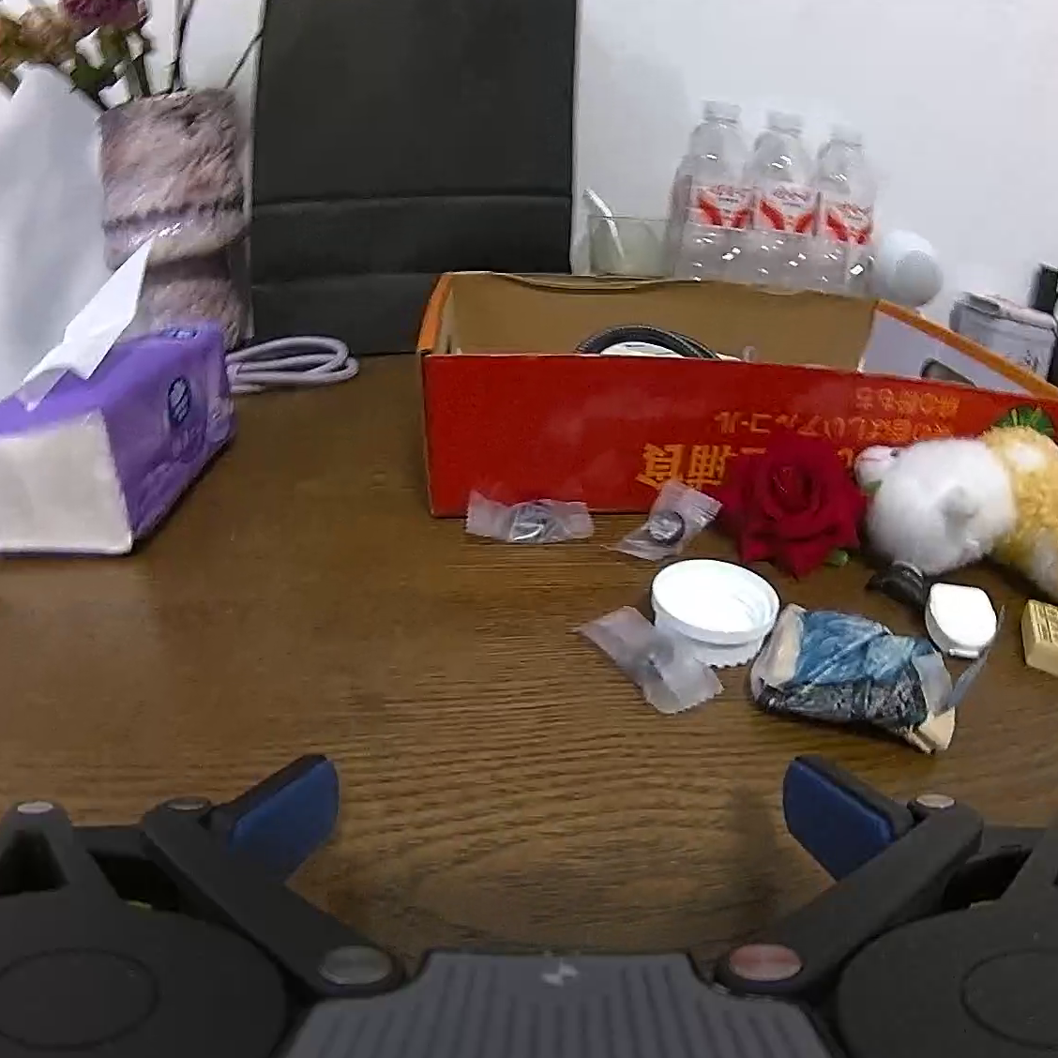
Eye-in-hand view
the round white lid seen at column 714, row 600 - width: 1.6 in
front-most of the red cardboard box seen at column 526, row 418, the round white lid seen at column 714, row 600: The round white lid
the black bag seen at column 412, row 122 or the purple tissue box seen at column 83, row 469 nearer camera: The purple tissue box
